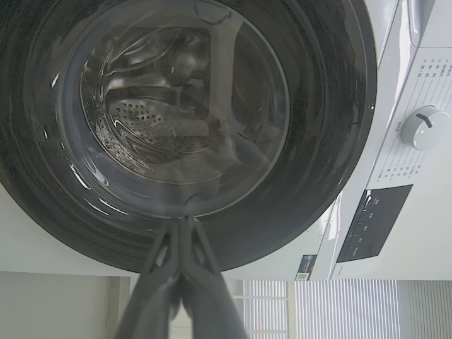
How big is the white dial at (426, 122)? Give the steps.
True size ≈ 6.0 cm
Edges: (410, 146), (438, 108)
Apparent size = √((438 - 410)² + (146 - 108)²) = 47 px
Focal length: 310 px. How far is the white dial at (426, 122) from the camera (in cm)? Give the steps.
Distance = focal length × true size / apparent size = 310 × 6.0 / 47 = 39.6 cm
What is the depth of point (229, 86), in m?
0.410
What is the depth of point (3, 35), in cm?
33.4
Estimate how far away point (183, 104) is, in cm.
44.0
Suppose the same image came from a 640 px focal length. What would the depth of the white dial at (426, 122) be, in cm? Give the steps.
Distance = focal length × true size / apparent size = 640 × 6.0 / 47 = 81.7 cm
